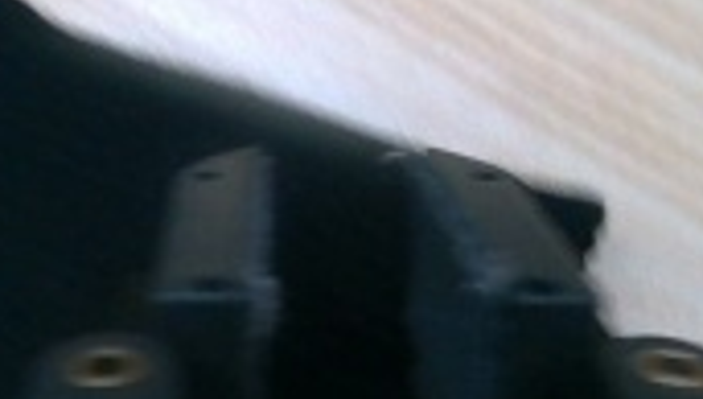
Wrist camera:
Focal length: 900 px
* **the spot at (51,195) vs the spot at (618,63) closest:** The spot at (51,195).
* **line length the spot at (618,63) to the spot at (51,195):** 91 millimetres.
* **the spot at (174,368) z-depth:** 70 millimetres.
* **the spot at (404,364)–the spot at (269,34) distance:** 71 millimetres.
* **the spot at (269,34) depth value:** 148 millimetres.
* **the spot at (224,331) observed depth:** 72 millimetres.
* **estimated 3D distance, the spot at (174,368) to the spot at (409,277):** 37 millimetres.
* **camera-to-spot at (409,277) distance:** 100 millimetres.
